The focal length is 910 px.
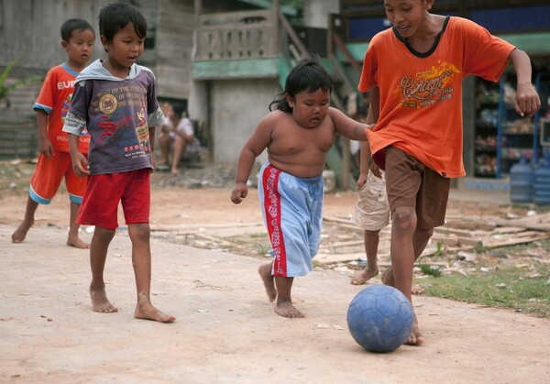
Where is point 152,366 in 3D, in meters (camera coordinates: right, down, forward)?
(-0.53, 0.76, 3.96)

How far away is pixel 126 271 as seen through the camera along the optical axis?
6594 millimetres

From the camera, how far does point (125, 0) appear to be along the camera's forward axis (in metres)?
23.6

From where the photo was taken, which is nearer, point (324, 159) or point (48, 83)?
point (324, 159)

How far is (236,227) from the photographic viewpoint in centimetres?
1040

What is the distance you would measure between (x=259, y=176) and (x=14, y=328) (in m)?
1.65

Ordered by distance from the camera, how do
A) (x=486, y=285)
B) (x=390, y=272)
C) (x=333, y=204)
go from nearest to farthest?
1. (x=390, y=272)
2. (x=486, y=285)
3. (x=333, y=204)

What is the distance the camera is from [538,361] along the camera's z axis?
14.1ft

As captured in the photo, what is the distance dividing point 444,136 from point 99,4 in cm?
1960

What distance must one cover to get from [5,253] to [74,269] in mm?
967

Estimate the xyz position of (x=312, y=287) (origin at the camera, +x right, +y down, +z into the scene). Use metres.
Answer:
(0.26, 0.66, 6.24)

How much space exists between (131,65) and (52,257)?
2.44 metres

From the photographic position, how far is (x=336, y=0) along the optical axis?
18109 mm

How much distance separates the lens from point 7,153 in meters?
21.6

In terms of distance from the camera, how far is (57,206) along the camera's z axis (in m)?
13.1

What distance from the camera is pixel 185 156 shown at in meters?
20.1

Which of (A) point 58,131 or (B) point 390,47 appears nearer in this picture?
(B) point 390,47

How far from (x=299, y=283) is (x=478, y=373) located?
245 cm

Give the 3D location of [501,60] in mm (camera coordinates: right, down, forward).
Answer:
(1200, -698, 4797)

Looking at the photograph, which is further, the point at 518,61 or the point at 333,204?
the point at 333,204

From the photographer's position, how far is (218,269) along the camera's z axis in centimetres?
682

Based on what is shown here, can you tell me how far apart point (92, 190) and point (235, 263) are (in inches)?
88.4

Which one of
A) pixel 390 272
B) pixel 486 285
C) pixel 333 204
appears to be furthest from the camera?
pixel 333 204
